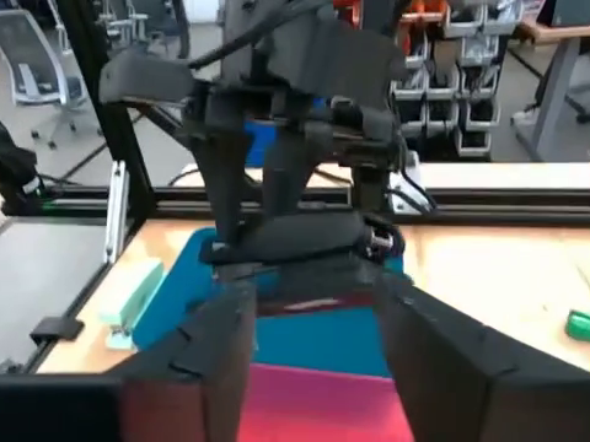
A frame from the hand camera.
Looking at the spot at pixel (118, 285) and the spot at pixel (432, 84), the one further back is the spot at pixel (432, 84).
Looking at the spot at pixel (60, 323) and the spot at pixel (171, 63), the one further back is the spot at pixel (60, 323).
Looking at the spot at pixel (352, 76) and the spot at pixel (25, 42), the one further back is the spot at pixel (25, 42).
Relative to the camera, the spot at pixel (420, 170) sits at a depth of 26.8 inches.
